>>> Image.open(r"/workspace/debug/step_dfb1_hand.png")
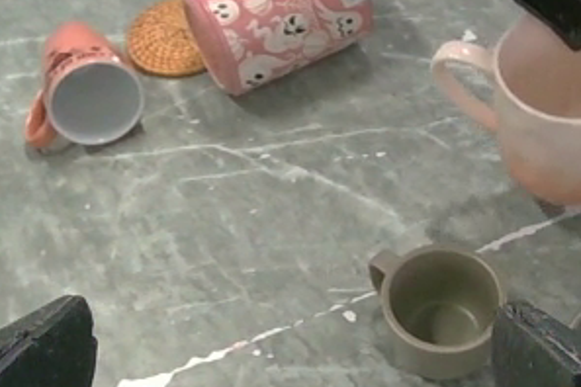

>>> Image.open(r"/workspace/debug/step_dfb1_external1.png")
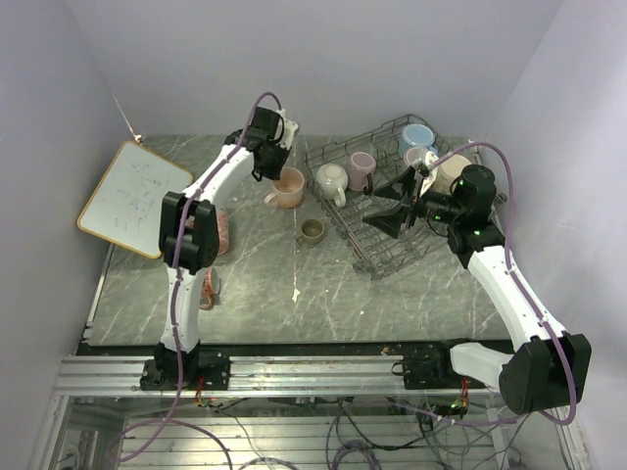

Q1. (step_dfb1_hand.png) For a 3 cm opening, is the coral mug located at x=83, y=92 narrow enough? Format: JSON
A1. {"answer": false}

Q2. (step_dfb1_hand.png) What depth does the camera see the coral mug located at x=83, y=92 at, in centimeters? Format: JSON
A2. {"answer_cm": 54.5}

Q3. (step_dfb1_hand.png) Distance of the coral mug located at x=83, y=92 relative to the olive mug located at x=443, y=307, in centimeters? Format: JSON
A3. {"answer_cm": 29.5}

